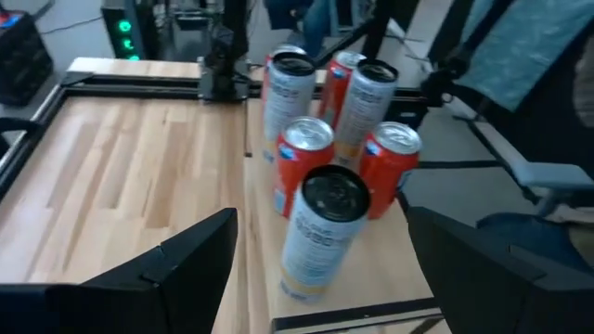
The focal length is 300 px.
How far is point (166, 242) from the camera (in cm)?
7.6
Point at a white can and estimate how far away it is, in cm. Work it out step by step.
Position in the image: (291, 84)
Opposite edges: (265, 104), (308, 109)
Size in pixels = √((308 − 265)² + (109 − 104)²) = 43 px
True size ≈ 5.4 cm
Distance from the camera = focal length × true size ÷ size in pixels = 300 × 5.4 ÷ 43 = 37.7 cm
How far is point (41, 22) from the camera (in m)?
2.563
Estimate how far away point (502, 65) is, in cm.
210.4
